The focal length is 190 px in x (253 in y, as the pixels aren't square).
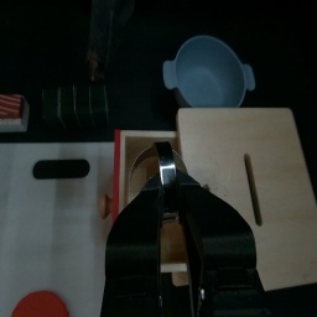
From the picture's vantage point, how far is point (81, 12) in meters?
0.329

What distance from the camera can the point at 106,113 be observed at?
251mm

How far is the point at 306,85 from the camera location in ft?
1.143

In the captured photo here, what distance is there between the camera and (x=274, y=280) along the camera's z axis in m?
0.161

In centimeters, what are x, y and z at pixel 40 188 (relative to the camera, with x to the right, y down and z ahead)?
(-15.6, 3.0, 25.4)

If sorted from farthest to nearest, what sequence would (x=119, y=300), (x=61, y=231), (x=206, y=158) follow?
1. (x=61, y=231)
2. (x=206, y=158)
3. (x=119, y=300)

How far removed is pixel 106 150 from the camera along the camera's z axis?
0.275m

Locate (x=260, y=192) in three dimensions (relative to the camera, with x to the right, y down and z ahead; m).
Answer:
(0.094, 0.024, 0.178)

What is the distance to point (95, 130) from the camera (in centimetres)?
28.0

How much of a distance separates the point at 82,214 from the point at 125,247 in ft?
0.667

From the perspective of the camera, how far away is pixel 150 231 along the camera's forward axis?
7.5cm

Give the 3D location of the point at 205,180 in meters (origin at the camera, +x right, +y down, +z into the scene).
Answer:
(0.041, 0.014, 0.172)

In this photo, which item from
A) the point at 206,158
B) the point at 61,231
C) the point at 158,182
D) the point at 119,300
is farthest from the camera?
the point at 61,231

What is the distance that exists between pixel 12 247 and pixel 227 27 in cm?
42.2

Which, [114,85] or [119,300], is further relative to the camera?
[114,85]

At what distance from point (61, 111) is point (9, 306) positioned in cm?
17.8

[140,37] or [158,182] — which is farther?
[140,37]

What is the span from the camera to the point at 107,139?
27.9 cm

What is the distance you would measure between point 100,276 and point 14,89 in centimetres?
23.9

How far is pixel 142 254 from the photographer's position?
0.071m

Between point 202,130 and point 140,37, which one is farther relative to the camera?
point 140,37

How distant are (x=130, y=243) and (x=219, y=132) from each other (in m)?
0.142

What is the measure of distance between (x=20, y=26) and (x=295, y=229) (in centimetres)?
42.9
